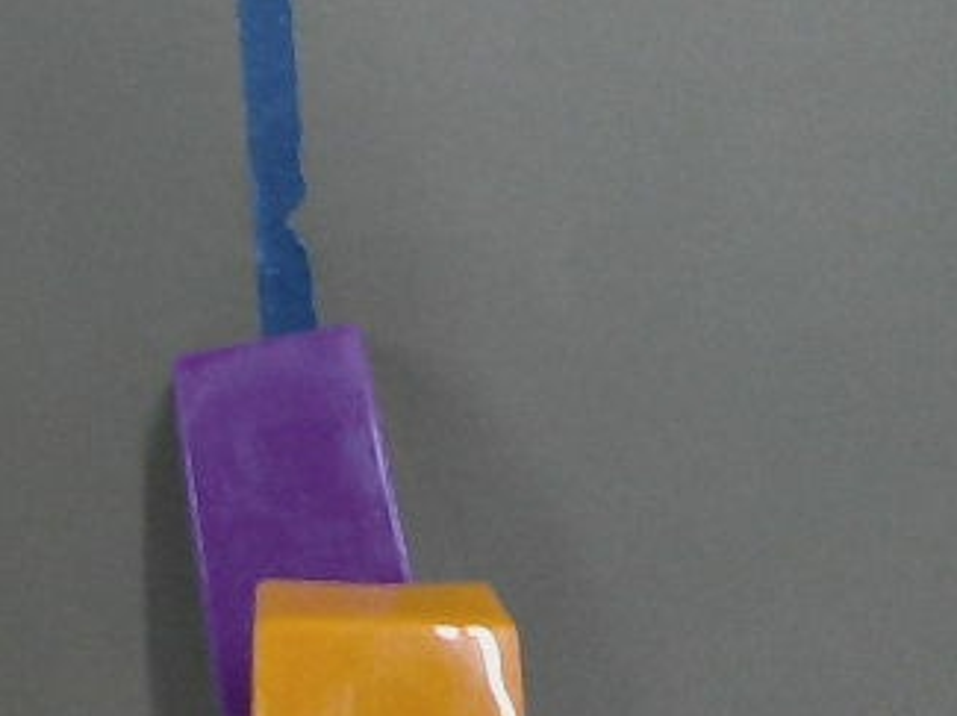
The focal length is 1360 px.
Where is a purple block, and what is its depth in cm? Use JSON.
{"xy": [284, 425], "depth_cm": 21.5}
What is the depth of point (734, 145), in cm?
24.3
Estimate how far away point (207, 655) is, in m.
0.23
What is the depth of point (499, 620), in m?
0.16
